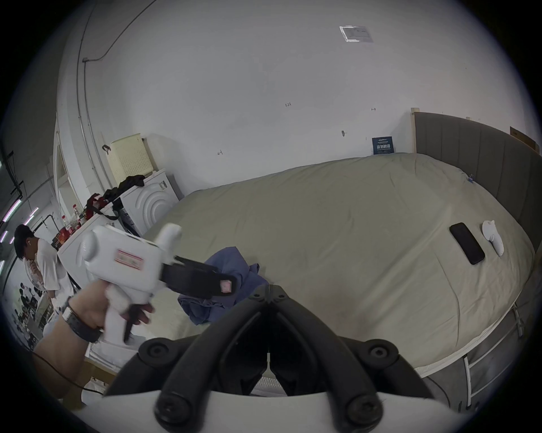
What's the camera's distance to the spot at (x=285, y=128)? Reply in plain English.
Approximately 104.8 cm.
Estimate the real-world distance between the spot at (x=369, y=231) and the spot at (x=285, y=128). Reply in plain English.
Best guess: 95.7 cm.
Judge whether the spot at (x=294, y=190) lies more than 100 cm away from the camera. True or false?
False.
which one is more distant the spot at (x=179, y=324) or the spot at (x=369, y=231)
Reply in plain English.
The spot at (x=369, y=231) is farther.
What's the camera depth reading for the spot at (x=301, y=221)? Reply in plain English.
I'd say 54.3 cm.
Looking at this photo, is the spot at (x=243, y=95) or the spot at (x=284, y=282) farther from where the picture was taken? Reply in plain English.
The farther one is the spot at (x=243, y=95).
